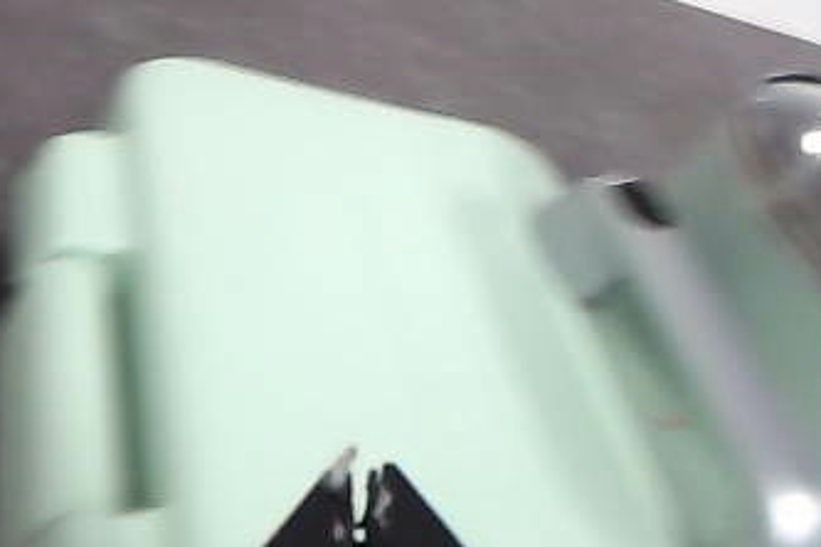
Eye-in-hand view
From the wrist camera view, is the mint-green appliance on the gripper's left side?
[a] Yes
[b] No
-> [b]
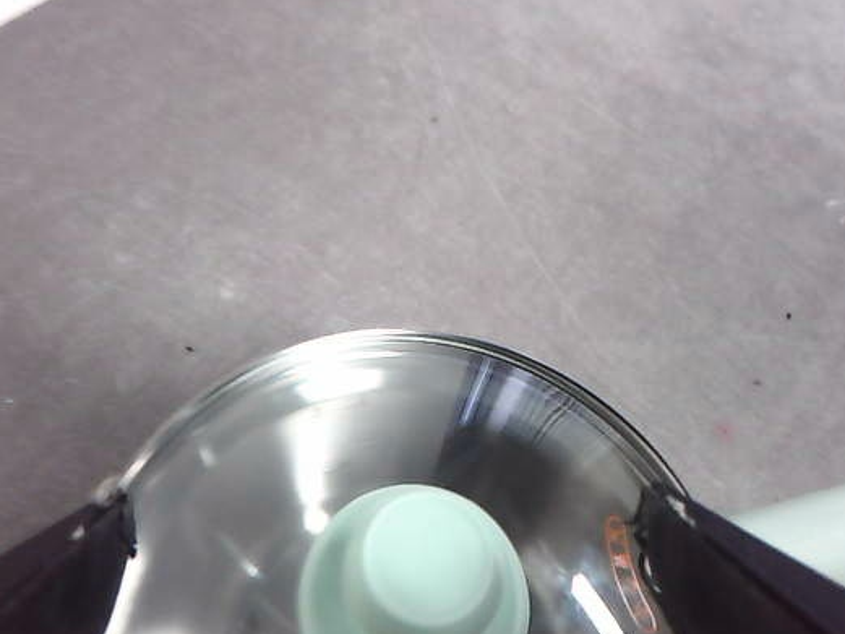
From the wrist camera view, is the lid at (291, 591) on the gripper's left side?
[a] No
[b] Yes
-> [b]
